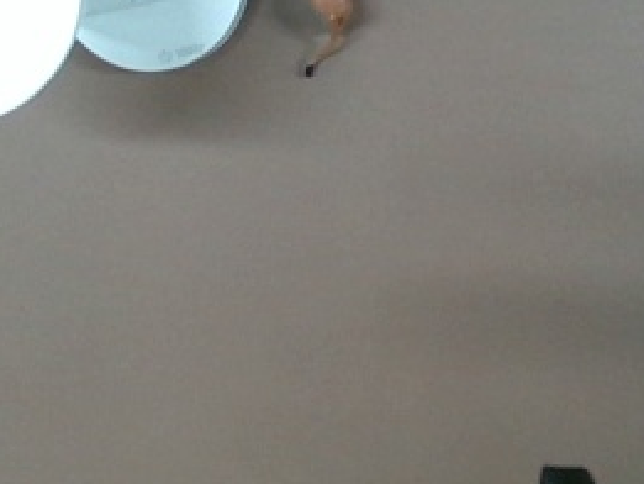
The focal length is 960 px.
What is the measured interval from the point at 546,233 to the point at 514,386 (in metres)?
0.107

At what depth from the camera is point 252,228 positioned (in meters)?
0.635

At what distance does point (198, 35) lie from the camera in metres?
0.575

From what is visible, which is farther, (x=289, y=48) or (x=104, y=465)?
(x=104, y=465)

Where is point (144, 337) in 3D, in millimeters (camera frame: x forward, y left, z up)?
(653, 120, -63)

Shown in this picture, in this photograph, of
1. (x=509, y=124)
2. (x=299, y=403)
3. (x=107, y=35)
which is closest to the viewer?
(x=107, y=35)

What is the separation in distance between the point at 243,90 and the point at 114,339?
0.190m

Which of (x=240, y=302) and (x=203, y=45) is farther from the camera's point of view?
(x=240, y=302)

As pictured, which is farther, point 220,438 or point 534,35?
point 220,438

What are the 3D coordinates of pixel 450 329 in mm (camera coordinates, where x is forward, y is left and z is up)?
(648, -86, -58)

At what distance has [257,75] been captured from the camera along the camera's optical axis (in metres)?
0.612

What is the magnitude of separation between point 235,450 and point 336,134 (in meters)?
0.229

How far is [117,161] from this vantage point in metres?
0.626

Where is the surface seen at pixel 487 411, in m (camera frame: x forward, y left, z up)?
(0.661, -0.112, -0.113)

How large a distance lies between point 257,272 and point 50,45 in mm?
277

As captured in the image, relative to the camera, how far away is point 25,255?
2.105ft

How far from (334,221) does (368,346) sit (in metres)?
0.089

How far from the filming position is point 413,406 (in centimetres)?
66.1

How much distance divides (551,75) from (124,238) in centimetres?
29.9

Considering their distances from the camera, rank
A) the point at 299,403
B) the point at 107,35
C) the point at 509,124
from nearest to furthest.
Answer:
the point at 107,35
the point at 509,124
the point at 299,403

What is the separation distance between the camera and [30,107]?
24.37 inches

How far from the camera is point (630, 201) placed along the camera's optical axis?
626 millimetres

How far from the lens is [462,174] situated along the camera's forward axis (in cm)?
62.4
